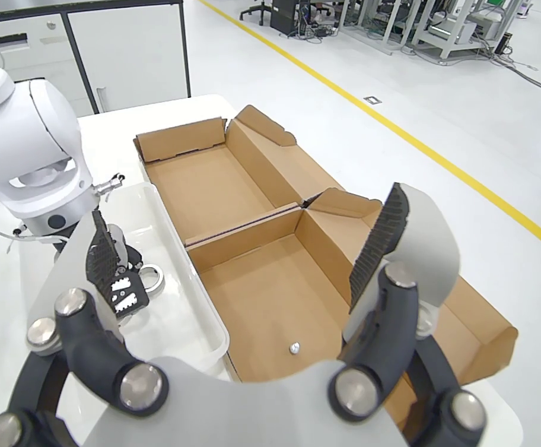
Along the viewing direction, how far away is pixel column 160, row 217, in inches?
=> 19.0 inches
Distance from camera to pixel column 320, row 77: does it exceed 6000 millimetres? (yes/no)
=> No
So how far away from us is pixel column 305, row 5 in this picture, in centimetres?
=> 308.3 centimetres
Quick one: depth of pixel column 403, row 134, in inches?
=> 81.9 inches
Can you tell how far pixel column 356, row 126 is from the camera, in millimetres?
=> 2082 millimetres
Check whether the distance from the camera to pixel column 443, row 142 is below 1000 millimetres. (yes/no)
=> No
